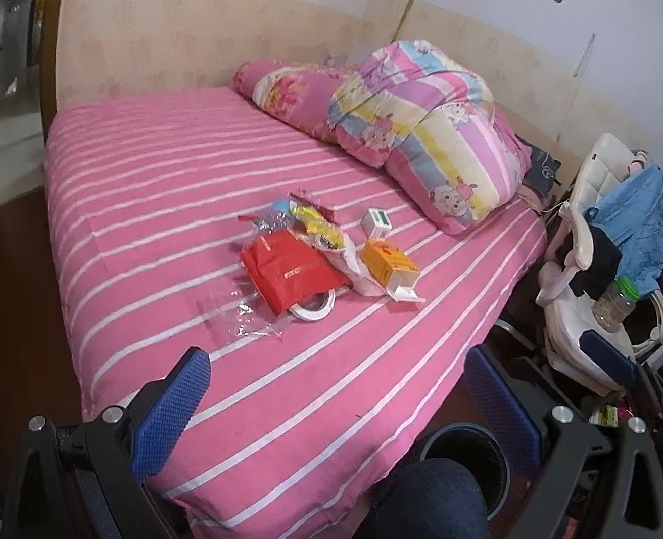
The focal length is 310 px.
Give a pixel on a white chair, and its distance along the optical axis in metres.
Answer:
[581, 239], 0.701 metres

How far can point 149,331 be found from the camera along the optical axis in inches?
15.00

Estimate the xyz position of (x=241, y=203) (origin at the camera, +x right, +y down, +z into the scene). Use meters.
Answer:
(-0.195, -0.143, 0.643)

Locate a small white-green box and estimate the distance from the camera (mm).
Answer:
(376, 223), 671 mm

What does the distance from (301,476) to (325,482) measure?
36 millimetres

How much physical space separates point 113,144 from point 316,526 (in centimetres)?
99.2

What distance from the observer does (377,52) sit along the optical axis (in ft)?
2.443

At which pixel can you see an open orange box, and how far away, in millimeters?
(389, 265), 550 millimeters

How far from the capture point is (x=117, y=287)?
1.332 feet

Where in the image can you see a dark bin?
(462, 458)

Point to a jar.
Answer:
(614, 304)

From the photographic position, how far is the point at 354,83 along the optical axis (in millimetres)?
793

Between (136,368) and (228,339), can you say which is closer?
(136,368)

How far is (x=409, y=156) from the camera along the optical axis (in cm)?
80.1

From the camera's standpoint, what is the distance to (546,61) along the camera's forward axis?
116.9 cm

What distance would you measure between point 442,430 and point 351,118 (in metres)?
0.853

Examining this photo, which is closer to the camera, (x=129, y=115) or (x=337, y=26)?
(x=129, y=115)

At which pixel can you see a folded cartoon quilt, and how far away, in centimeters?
(420, 134), 75.9 centimeters

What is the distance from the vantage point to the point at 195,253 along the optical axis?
1.664 ft

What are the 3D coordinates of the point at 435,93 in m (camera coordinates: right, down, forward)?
(0.283, -0.477, 0.715)

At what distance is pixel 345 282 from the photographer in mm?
529

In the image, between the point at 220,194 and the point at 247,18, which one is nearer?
the point at 220,194

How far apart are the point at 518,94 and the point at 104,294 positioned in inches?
81.26
